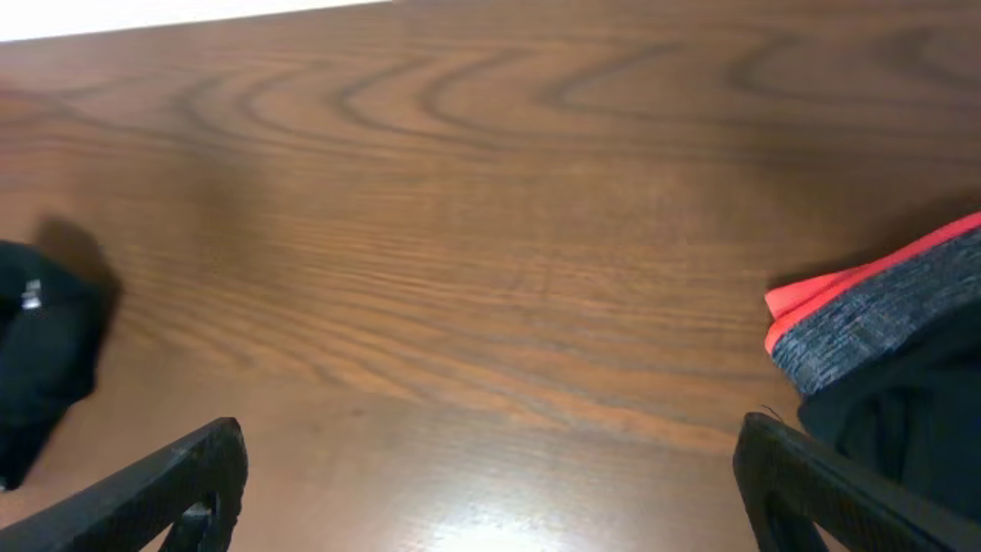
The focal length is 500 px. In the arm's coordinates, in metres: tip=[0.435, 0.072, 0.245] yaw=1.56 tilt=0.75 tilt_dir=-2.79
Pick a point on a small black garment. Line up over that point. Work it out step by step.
Small black garment: pixel (894, 414)
Spot straight below the gripper: (607, 422)
Error right in the image ≈ 0.146 m
Error up in the image ≈ 0.007 m
Image right, in the arm's axes = (cos(yaw), sin(yaw)) = (cos(1.56), sin(1.56)) = (0.011, 1.000)
Image up, in the arm's axes = (-sin(yaw), cos(yaw)) = (-1.000, 0.011)
Move = error right * image right + error up * image up = 0.146 * (0.011, 1.000) + 0.007 * (-1.000, 0.011) = (-0.005, 0.146) m
Target = tip + move = (0.435, 0.072) + (-0.005, 0.146) = (0.430, 0.218) m
Length of the move = sqrt((-0.005)^2 + 0.146^2) = 0.146 m
Already lined up (within 0.02 m)? 0.146 >= 0.02, so no
